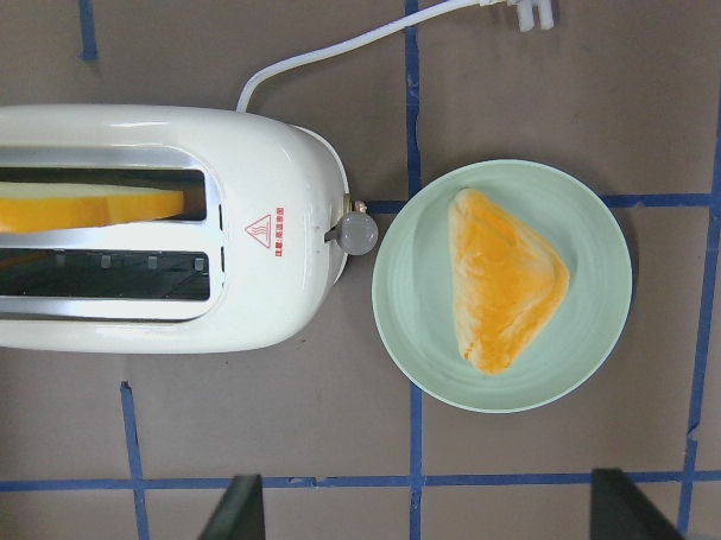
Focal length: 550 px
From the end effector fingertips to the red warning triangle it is 16.6cm.
